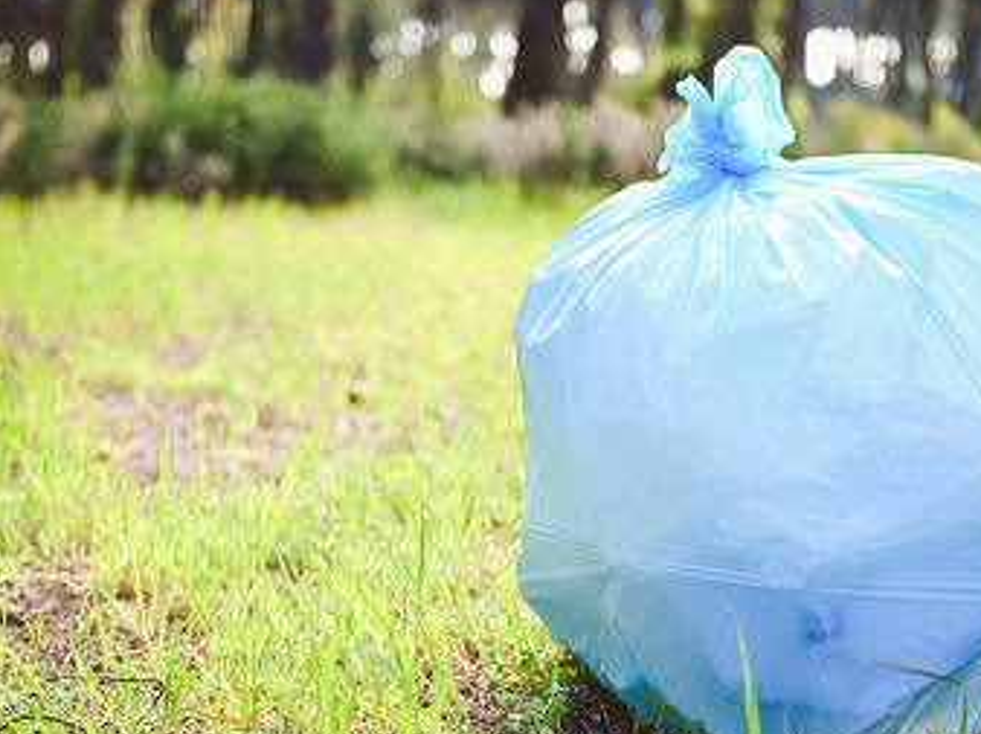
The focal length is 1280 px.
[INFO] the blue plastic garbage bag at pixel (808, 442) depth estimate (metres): 0.93
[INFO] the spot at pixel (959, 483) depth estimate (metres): 0.93
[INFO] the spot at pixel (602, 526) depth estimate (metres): 0.98
